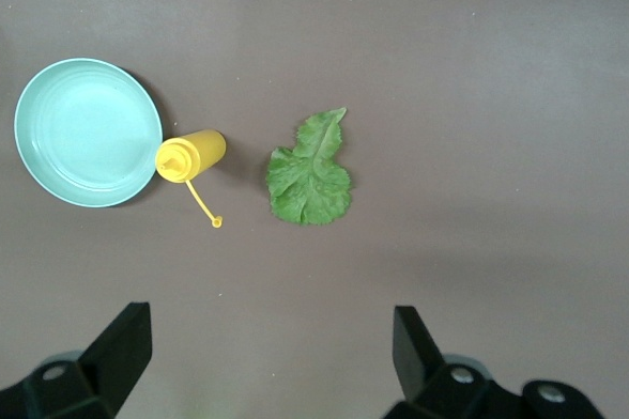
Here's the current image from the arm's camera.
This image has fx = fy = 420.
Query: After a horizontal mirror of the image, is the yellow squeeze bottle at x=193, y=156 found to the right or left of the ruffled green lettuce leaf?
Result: Right
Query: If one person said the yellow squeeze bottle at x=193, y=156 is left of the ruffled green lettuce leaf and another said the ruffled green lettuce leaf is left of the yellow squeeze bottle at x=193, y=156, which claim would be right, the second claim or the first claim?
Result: The first claim
